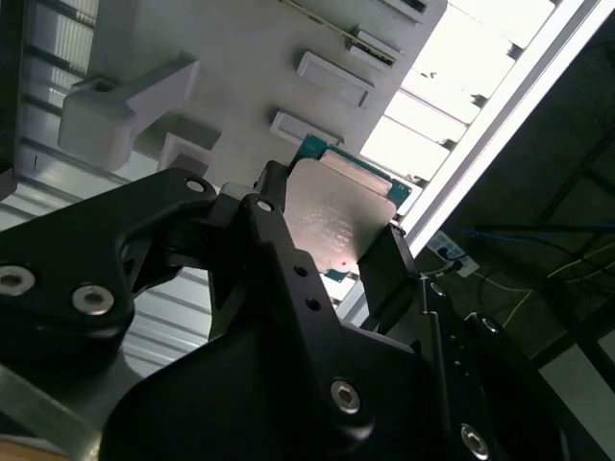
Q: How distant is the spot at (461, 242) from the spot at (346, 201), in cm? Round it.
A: 131 cm
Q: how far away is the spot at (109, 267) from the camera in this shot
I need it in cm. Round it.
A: 7 cm
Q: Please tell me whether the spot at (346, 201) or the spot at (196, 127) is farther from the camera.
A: The spot at (196, 127)
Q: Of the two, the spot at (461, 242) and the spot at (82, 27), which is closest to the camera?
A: The spot at (82, 27)
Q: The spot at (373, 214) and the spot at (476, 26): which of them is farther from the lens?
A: The spot at (476, 26)
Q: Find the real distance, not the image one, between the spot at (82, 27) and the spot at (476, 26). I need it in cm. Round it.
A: 29 cm
